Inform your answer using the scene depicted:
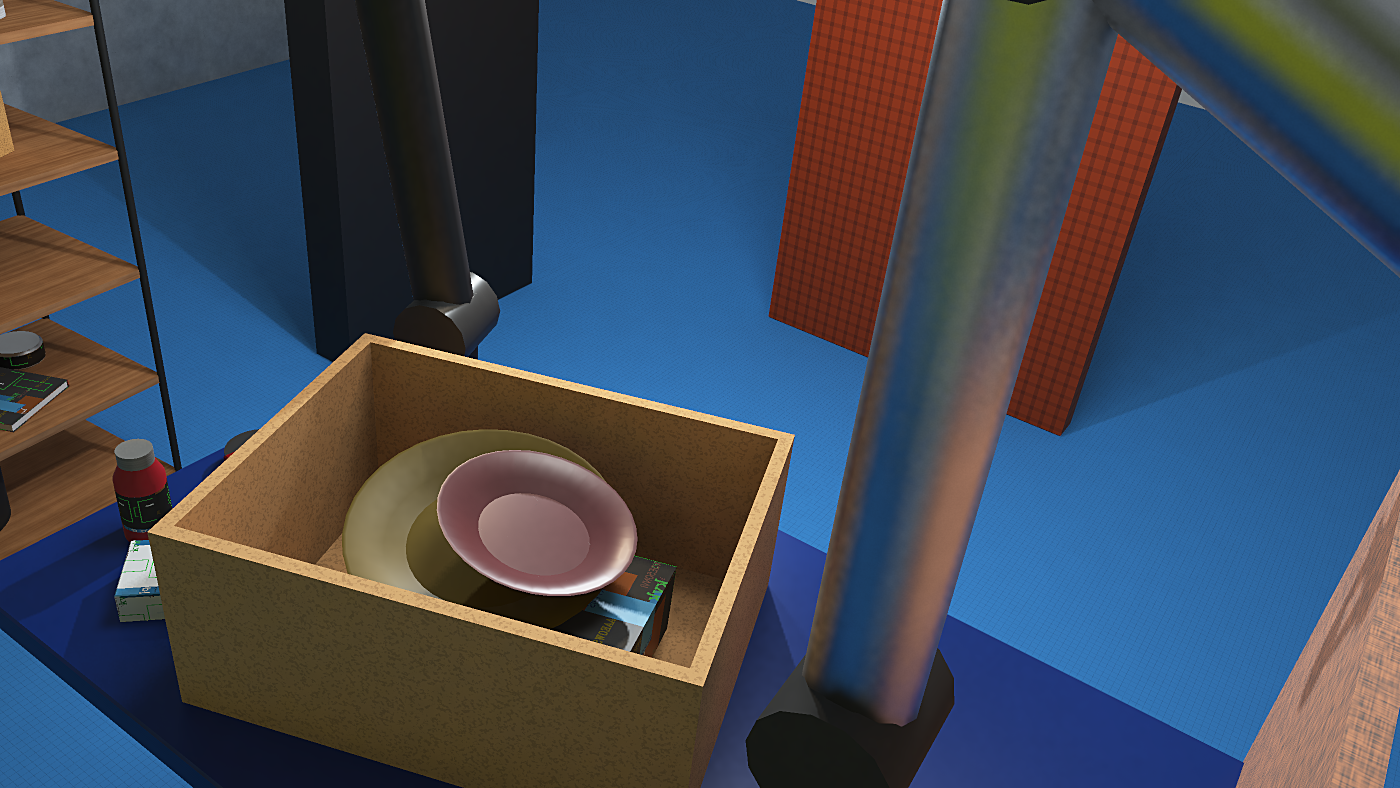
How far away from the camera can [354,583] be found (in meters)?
0.77

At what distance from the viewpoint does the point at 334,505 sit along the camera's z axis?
1.03 metres

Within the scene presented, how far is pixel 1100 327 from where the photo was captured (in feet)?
8.05

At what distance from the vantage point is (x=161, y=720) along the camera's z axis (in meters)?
0.87

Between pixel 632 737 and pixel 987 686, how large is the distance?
364mm

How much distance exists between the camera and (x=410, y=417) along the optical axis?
1064 millimetres

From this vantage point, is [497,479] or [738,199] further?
[738,199]

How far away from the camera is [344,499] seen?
3.452 ft

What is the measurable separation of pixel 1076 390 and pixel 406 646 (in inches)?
79.08

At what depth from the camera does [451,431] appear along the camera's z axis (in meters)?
1.06

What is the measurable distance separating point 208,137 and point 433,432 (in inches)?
111.80

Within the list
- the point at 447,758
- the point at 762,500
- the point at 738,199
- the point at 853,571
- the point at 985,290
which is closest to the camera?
the point at 985,290

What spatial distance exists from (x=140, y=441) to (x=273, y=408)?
140.3 centimetres

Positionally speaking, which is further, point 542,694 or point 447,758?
point 447,758

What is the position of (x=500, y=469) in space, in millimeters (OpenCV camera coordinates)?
(-161, 61, 931)

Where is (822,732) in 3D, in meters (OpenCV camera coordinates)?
(0.071, 0.196, 0.667)

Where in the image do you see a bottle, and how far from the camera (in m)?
[140, 488], 0.996 m

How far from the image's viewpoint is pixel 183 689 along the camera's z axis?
34.60 inches
